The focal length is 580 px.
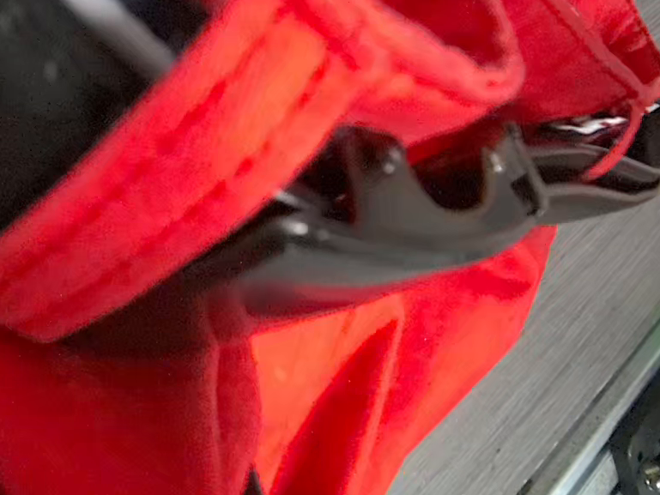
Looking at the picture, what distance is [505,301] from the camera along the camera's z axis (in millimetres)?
220

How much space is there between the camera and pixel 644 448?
40.8 cm

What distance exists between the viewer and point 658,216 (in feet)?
1.357

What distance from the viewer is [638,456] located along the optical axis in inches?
16.04

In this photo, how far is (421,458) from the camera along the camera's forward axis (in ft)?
0.960

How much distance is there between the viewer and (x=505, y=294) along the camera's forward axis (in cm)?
21.9

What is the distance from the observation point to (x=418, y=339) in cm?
19.9

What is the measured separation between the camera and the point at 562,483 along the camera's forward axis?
37.4cm
